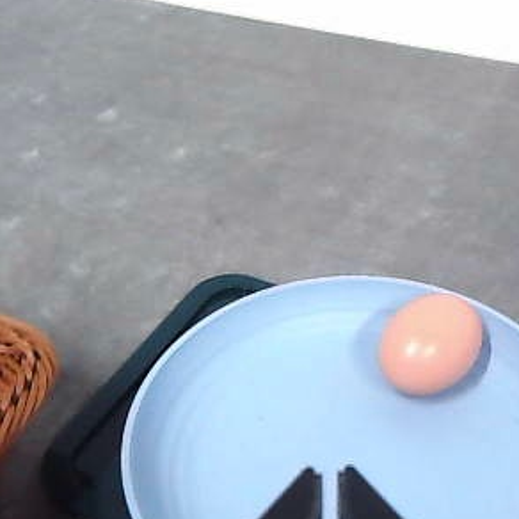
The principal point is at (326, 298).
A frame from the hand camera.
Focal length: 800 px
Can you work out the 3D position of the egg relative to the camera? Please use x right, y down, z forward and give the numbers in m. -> (0.047, 0.019, 0.363)
